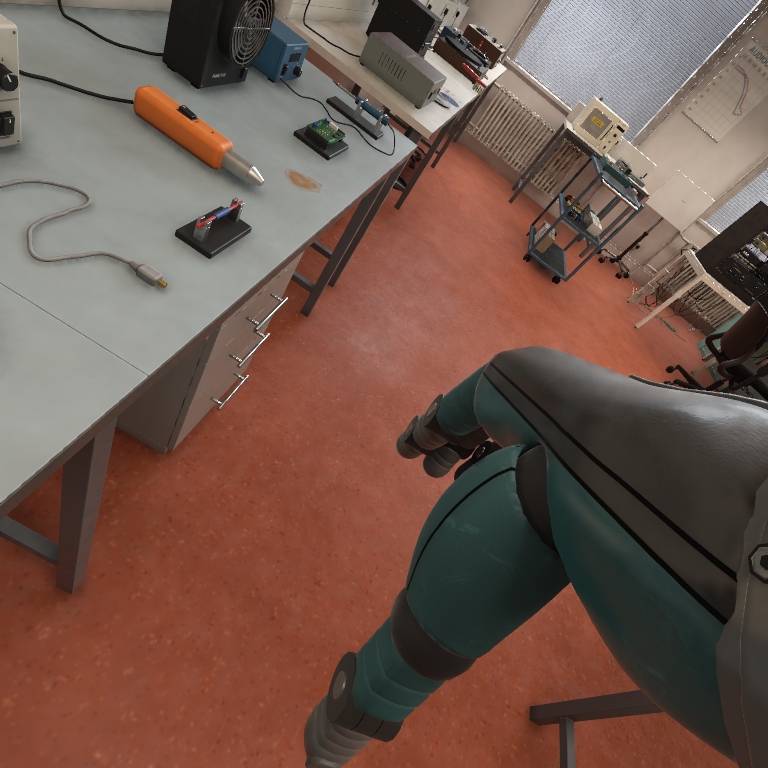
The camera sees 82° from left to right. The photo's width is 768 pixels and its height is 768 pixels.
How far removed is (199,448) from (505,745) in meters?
1.283

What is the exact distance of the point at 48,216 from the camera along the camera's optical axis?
543mm

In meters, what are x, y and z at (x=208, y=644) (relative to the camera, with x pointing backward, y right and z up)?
(-1.090, -0.433, -0.643)

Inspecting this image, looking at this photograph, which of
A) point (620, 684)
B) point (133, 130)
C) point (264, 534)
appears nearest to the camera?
point (133, 130)

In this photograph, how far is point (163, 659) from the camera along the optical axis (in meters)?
1.029

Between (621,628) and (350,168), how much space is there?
119.1 cm

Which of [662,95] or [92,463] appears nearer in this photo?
[92,463]

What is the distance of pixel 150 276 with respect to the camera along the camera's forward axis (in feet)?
1.826

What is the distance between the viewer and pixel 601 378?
9.2 cm

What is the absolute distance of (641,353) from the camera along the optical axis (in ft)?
13.384

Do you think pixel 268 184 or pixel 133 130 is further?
pixel 268 184

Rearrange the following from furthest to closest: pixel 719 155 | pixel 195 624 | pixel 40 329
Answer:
pixel 719 155 → pixel 195 624 → pixel 40 329

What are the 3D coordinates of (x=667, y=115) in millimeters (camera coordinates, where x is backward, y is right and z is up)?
(-4580, 2939, 2784)

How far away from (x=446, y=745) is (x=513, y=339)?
2.239 m

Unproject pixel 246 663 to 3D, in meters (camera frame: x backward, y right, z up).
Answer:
(-1.107, -0.344, -0.700)

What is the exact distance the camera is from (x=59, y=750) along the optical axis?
2.841 ft

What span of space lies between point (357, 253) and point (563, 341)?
1.743 m

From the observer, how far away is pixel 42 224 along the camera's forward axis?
53.8 centimetres

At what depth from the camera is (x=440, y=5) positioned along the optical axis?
11.144 feet

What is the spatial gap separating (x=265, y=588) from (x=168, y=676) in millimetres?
291

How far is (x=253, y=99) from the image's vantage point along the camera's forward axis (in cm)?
105.1

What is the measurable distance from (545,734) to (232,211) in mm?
1722

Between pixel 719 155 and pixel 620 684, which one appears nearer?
pixel 620 684
